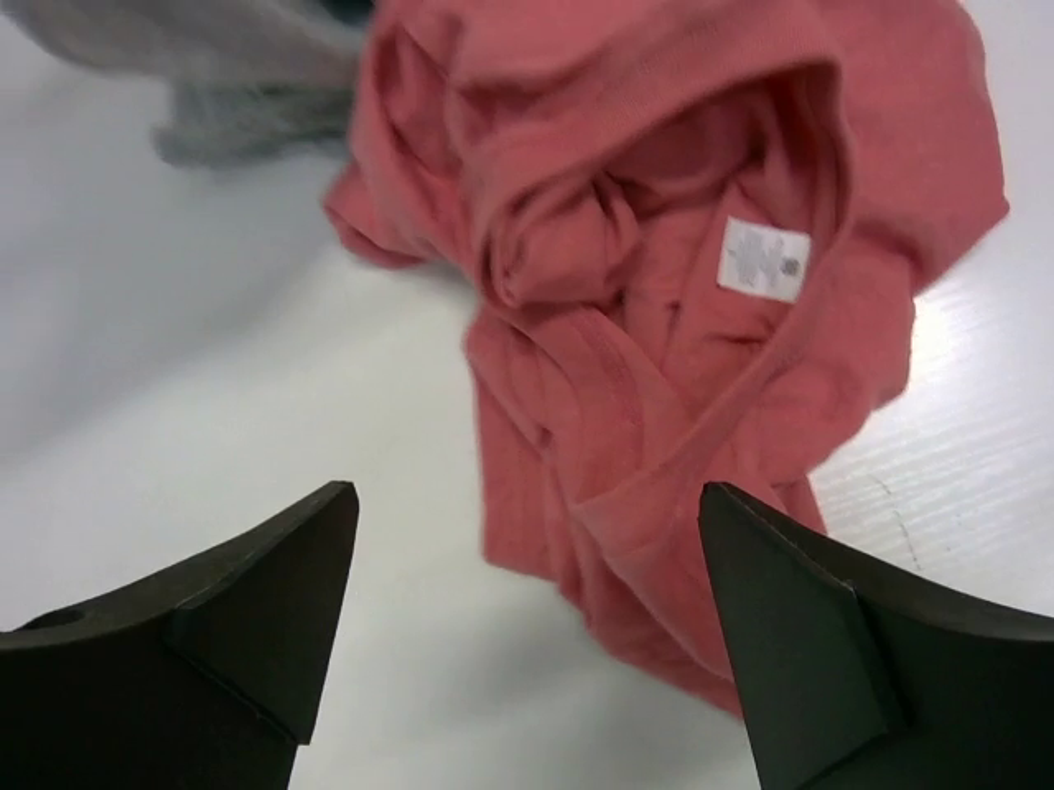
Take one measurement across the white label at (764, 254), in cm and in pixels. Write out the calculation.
Actual span ≈ 2.5 cm
Opposite edges: (755, 297), (770, 228)
Apparent span = sqrt((770 - 755)^2 + (297 - 228)^2) = 71 px
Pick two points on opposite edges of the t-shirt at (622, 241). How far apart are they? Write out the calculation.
Actual span ≈ 23.4 cm
Opposite edges: (356, 100), (901, 390)
Apparent span = sqrt((901 - 356)^2 + (390 - 100)^2) = 617 px
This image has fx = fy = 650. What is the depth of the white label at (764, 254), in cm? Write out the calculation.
Depth = focal length * actual span / apparent span = 650 * 2.5 / 71 = 22.9 cm
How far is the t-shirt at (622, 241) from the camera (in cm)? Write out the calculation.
Depth = focal length * actual span / apparent span = 650 * 23.4 / 617 = 24.7 cm
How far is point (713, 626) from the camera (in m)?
0.226
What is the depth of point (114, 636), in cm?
6.7
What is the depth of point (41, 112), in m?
0.401
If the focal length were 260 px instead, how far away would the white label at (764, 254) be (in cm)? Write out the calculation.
Depth = focal length * actual span / apparent span = 260 * 2.5 / 71 = 9.2 cm
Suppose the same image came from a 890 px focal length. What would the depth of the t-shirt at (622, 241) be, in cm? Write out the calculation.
Depth = focal length * actual span / apparent span = 890 * 23.4 / 617 = 33.8 cm
